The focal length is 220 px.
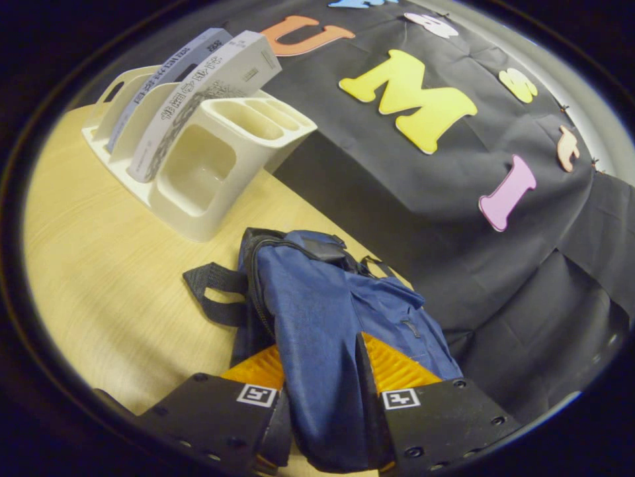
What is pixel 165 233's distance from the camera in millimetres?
189

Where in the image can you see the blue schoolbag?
(336, 311)

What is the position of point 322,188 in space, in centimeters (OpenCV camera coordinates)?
(1.3, -15.8, 58.9)

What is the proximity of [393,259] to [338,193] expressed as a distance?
294 mm

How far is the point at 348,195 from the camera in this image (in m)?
0.59

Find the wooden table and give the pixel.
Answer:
(104, 265)

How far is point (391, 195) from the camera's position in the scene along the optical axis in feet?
1.84

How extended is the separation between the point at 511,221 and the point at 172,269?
2.806 feet

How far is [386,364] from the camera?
3.55 inches

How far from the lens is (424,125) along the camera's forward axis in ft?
1.61

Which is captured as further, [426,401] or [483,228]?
[483,228]

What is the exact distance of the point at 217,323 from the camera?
0.16m

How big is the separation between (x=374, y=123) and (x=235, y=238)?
506 mm

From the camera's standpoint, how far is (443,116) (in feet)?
1.54

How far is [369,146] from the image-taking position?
0.53 metres

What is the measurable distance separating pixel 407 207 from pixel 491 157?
359 mm

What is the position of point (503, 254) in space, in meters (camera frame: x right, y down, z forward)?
(0.646, 0.045, 0.555)

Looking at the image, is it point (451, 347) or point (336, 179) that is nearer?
point (336, 179)

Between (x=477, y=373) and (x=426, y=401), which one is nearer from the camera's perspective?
(x=426, y=401)
